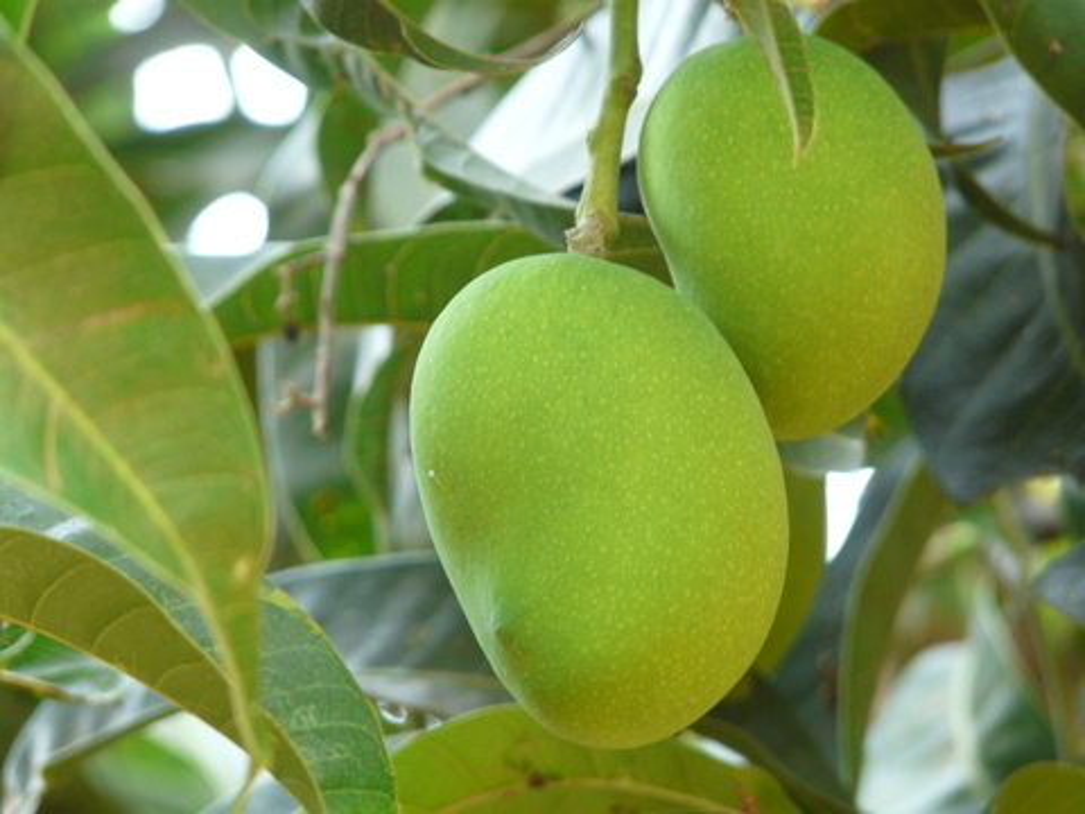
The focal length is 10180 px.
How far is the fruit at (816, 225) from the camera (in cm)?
235.0
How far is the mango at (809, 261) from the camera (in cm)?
235.0
